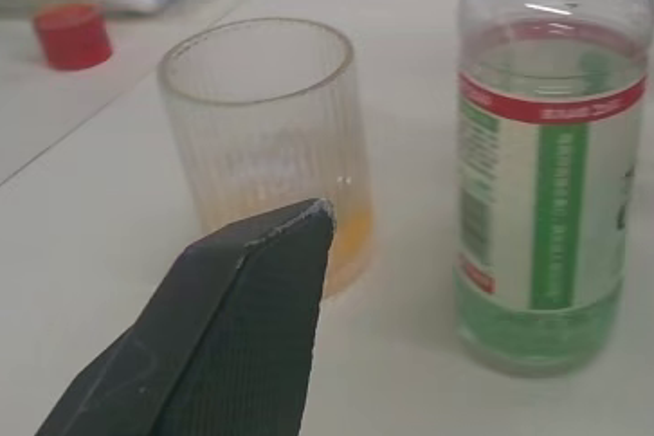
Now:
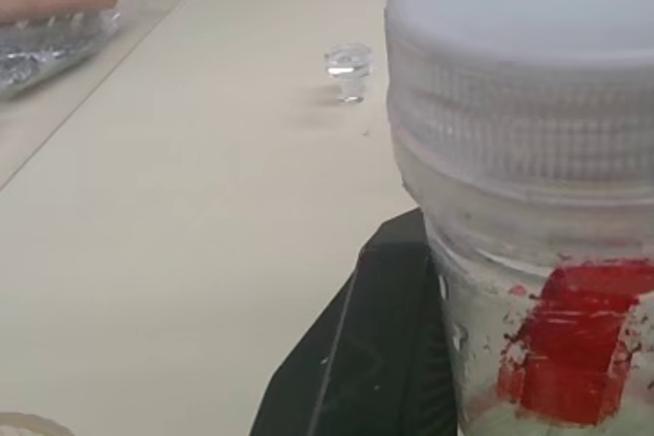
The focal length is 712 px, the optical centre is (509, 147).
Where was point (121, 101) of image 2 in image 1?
out of view
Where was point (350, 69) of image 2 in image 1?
out of view
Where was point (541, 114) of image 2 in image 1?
out of view
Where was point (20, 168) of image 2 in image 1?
out of view
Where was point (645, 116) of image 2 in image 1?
out of view
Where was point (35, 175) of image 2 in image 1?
out of view
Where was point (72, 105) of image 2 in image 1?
out of view
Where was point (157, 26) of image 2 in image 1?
out of view
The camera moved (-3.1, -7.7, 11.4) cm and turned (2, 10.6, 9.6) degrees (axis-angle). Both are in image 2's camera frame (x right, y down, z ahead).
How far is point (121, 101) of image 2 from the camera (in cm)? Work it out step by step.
Match in image 1: out of view, so can't triangulate
Depth: about 44.6 cm
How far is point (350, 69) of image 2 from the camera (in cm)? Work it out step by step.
Match in image 1: out of view, so can't triangulate
Depth: about 43.4 cm
